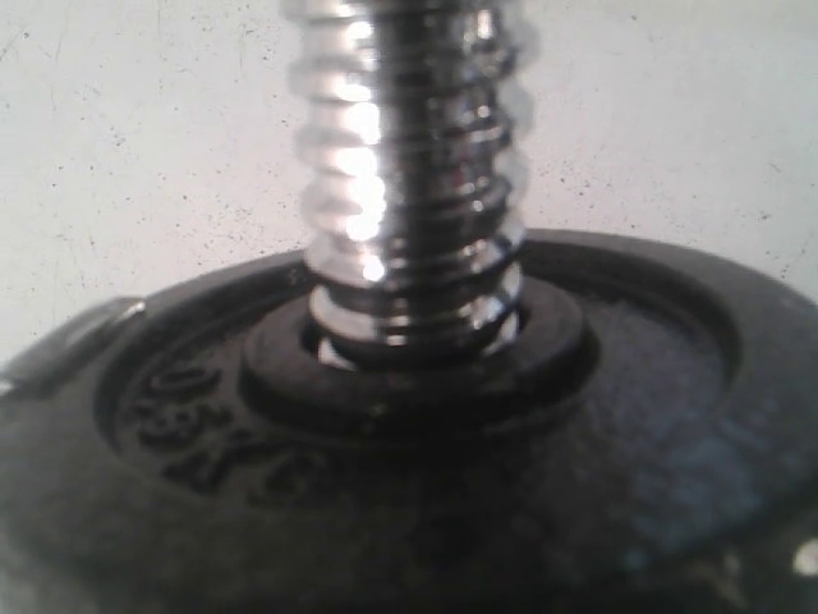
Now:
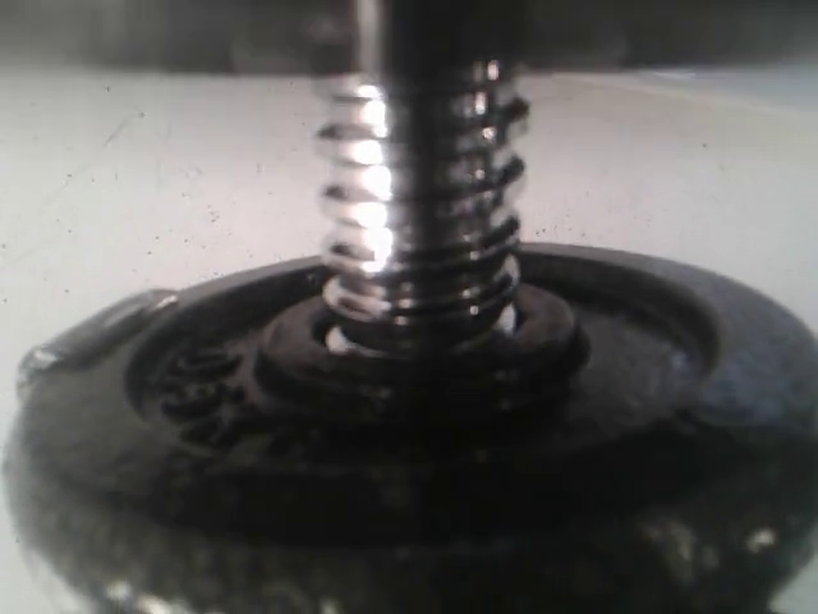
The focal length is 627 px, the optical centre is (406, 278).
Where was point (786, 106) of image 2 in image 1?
out of view
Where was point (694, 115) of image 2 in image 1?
out of view
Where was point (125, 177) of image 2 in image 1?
[20, 99]
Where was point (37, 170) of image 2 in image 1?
out of view
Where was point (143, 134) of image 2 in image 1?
[34, 50]
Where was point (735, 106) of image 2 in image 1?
out of view
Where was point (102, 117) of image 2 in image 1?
out of view
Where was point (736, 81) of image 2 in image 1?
out of view
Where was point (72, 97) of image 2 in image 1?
out of view
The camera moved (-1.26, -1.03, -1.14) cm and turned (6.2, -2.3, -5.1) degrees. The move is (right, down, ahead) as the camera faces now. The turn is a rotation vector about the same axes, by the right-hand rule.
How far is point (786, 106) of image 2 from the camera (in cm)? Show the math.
In image 1: out of view, so can't triangulate
Depth by eye ≈ 22.3 cm
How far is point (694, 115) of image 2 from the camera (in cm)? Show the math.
In image 1: out of view, so can't triangulate
Depth by eye ≈ 22.6 cm
